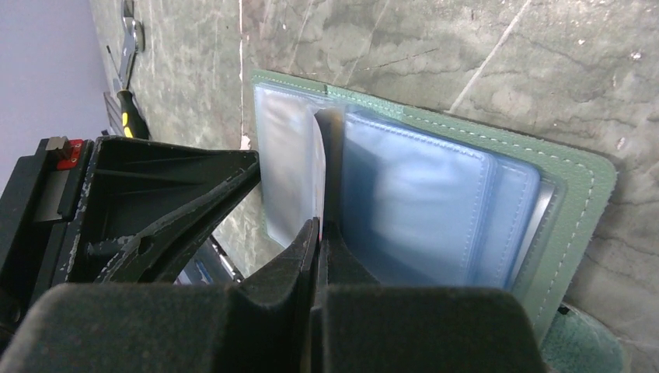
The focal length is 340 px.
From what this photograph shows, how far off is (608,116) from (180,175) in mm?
178

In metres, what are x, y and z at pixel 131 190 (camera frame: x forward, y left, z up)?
(0.165, 0.100, -0.003)

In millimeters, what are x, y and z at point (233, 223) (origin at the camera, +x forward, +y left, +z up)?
(274, 83, -31)

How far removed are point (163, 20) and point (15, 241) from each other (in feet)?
0.739

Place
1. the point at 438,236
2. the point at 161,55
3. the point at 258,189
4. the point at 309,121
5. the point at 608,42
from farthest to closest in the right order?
the point at 161,55 > the point at 258,189 > the point at 309,121 > the point at 438,236 > the point at 608,42

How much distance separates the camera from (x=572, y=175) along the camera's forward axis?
8.2cm

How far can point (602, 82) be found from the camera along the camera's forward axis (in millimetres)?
73

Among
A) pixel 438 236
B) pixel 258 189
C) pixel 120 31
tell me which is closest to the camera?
pixel 438 236

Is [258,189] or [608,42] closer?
[608,42]

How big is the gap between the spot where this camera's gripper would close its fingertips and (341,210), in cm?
1.1

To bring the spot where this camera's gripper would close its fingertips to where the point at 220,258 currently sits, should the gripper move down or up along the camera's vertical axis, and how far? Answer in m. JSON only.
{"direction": "down", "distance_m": 0.052}

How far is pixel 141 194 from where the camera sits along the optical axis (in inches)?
6.52

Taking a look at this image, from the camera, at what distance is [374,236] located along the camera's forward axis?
137 millimetres

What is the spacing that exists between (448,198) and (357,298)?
83 mm

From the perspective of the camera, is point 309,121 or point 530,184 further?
point 309,121

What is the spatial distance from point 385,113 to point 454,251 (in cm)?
5.3

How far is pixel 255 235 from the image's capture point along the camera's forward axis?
0.804 feet

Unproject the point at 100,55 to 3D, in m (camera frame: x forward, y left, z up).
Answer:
(0.586, 0.413, 0.227)

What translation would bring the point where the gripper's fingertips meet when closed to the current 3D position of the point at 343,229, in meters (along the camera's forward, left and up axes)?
(0.001, -0.009, -0.001)

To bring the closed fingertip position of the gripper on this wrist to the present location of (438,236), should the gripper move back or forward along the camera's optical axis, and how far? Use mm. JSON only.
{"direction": "back", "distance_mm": 36}

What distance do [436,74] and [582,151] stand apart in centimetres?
4.5

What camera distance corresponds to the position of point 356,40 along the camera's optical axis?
124mm

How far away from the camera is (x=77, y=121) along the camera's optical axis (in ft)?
2.021

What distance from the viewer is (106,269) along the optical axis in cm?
12.7

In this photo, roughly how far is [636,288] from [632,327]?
1.0 centimetres

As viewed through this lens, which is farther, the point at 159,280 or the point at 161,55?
the point at 161,55

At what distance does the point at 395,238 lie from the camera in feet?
0.421
